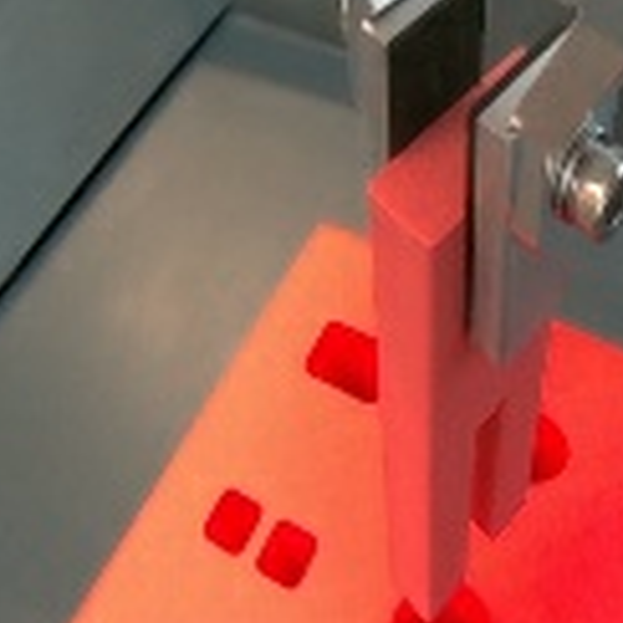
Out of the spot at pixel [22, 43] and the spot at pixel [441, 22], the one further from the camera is the spot at pixel [22, 43].
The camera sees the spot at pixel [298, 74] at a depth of 0.518 m.
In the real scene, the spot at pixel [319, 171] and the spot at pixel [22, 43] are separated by 0.175 m, point to point.
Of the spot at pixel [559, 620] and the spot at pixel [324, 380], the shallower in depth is the spot at pixel [559, 620].
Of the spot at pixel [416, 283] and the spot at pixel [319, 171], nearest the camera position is the spot at pixel [416, 283].
